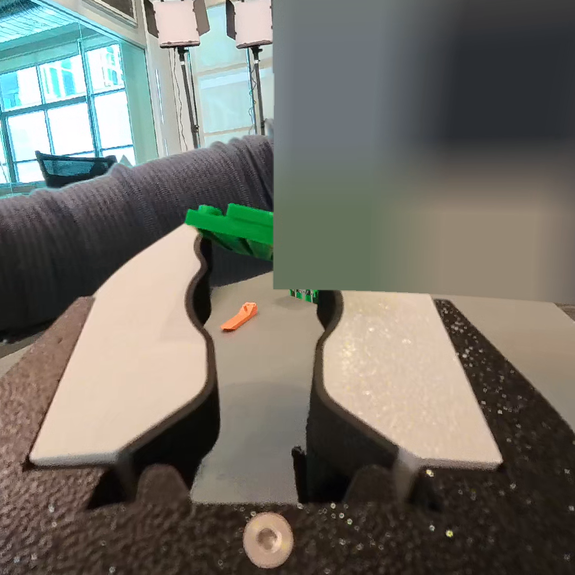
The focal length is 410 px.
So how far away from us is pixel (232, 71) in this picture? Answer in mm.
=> 4339 millimeters.
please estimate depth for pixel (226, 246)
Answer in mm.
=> 127 millimeters.
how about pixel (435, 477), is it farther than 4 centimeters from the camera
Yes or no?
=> Yes.
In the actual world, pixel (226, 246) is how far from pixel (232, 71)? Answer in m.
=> 4.884 meters.
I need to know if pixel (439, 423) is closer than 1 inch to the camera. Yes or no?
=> No.
